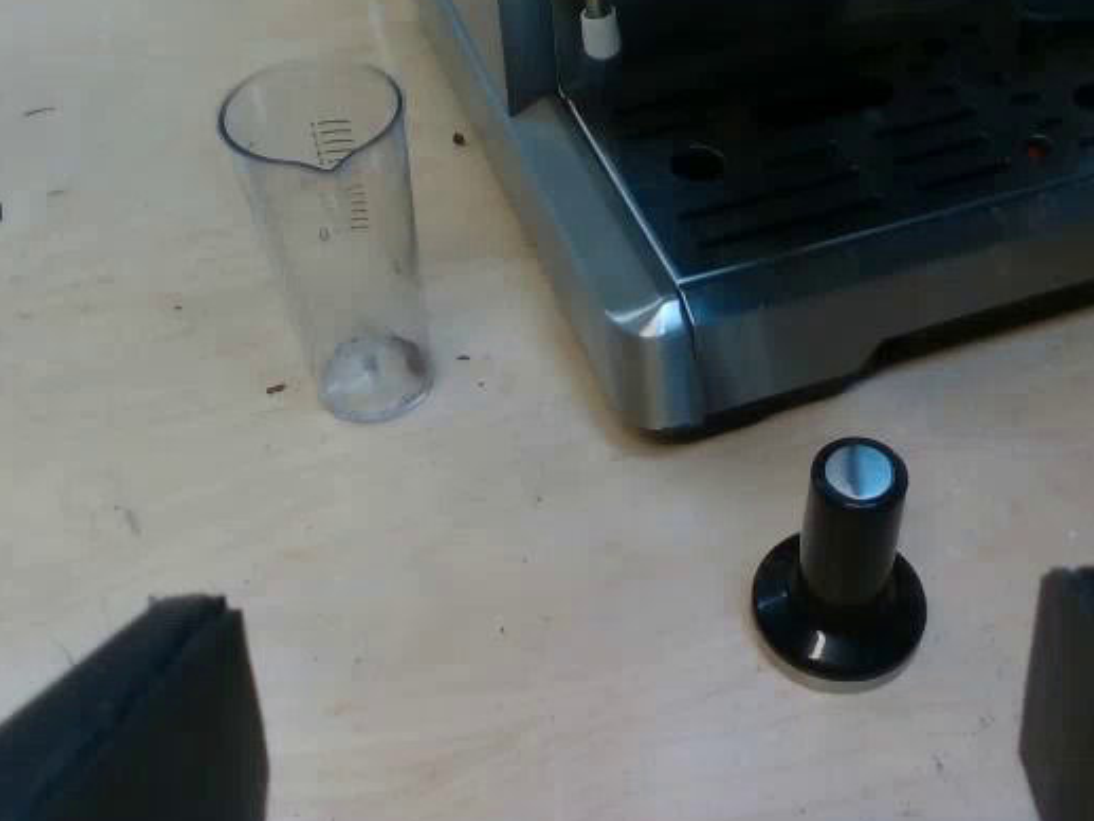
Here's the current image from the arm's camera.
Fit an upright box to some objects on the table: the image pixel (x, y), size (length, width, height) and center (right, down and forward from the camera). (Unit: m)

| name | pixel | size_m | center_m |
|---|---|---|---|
| black coffee tamper | [836, 601] | [0.047, 0.037, 0.068] | [0.080, 0.043, 0.344] |

